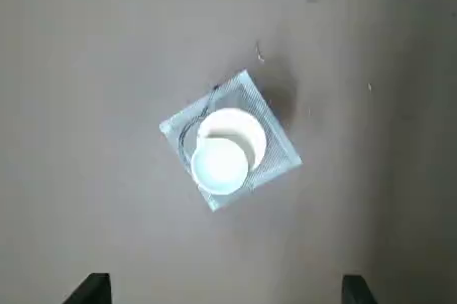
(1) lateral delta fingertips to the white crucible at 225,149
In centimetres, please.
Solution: 2.4 cm to the left
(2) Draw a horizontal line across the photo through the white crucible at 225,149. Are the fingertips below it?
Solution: yes
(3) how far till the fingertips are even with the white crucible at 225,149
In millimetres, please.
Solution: 288 mm
